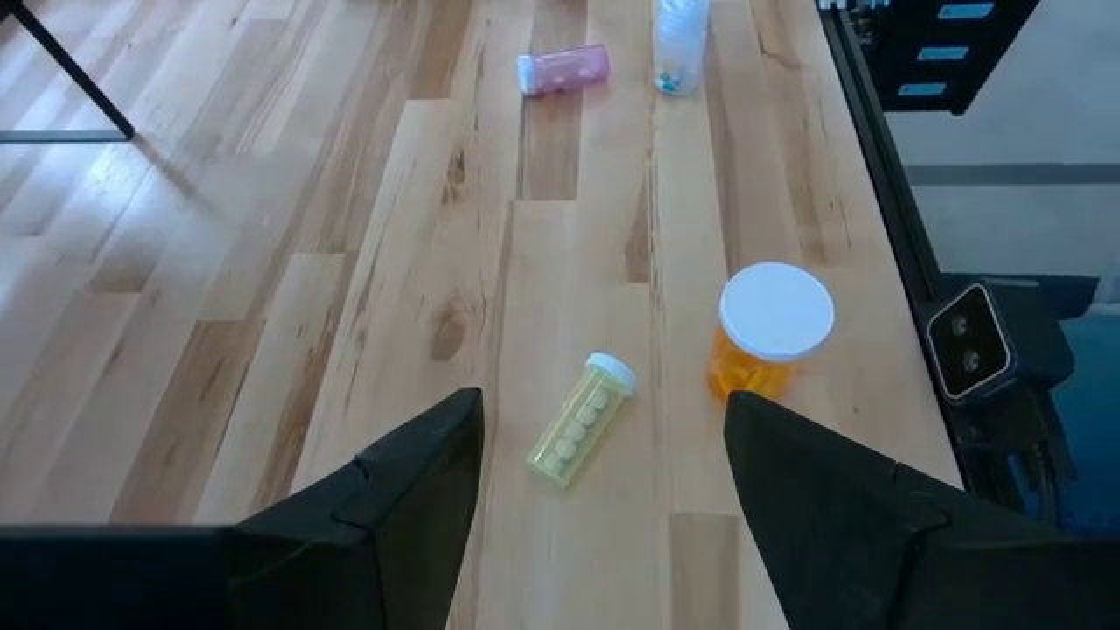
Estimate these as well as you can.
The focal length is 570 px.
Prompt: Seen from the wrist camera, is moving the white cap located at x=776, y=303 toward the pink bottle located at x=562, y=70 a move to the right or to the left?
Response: left

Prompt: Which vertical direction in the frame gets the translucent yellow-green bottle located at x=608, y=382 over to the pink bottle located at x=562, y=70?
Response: up

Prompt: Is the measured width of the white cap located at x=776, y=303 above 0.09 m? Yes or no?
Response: No.

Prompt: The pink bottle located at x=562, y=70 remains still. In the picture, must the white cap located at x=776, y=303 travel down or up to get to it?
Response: up

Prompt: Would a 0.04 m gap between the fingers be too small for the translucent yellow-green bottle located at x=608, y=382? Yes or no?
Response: No.

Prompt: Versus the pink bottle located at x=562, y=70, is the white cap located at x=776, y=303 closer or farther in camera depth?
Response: closer

